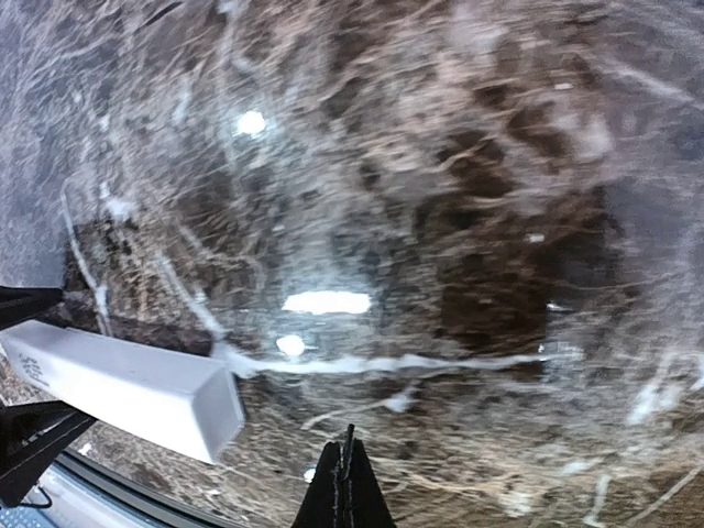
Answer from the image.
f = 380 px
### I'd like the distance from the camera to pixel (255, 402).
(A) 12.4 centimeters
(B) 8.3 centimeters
(A)

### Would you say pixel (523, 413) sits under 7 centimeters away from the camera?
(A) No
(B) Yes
(A)

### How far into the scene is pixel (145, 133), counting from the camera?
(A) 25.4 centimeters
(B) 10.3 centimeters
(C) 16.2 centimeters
(B)

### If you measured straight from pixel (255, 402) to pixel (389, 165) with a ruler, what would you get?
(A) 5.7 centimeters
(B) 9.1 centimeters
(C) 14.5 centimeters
(B)

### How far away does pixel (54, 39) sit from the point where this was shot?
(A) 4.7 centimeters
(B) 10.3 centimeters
(B)

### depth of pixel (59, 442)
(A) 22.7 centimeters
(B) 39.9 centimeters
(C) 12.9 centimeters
(C)

